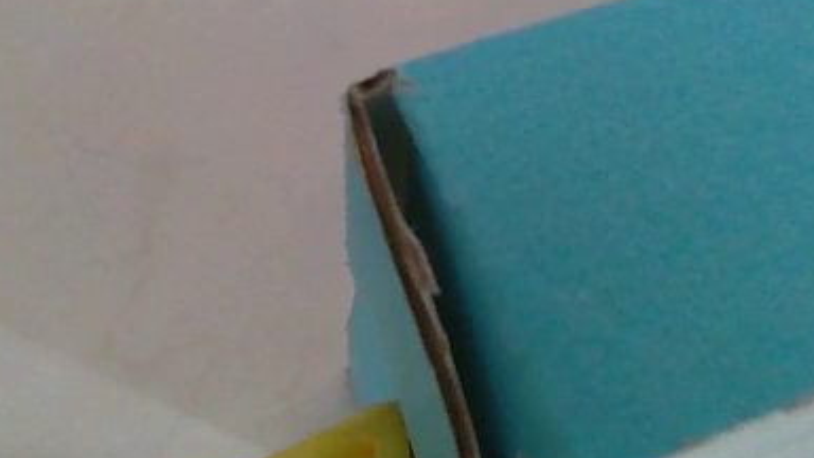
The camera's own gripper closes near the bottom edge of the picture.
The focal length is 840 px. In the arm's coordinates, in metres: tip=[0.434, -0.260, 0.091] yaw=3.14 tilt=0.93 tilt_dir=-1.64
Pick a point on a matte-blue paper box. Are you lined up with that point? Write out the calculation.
Matte-blue paper box: pixel (740, 208)
Going straight down, the gripper lands at: (437, 453)
Gap right in the picture ≈ 0.015 m
Gap up in the picture ≈ 0.008 m
Picture right, in the arm's axes = (cos(yaw), sin(yaw)) = (cos(3.14), sin(3.14)) = (-1.000, 0.002)
Picture up, in the arm's axes = (-sin(yaw), cos(yaw)) = (-0.002, -1.000)
Move = gap right × picture right + gap up × picture up = 0.015 × (-1.000, 0.002) + 0.008 × (-0.002, -1.000) = (-0.015, -0.008) m
New position = tip + move = (0.434, -0.260) + (-0.015, -0.008) = (0.419, -0.268) m
Length of the move = √((-0.015)² + (-0.008)²) = 0.017 m
Lined up (within 0.02 m)? 0.017 < 0.02, so yes
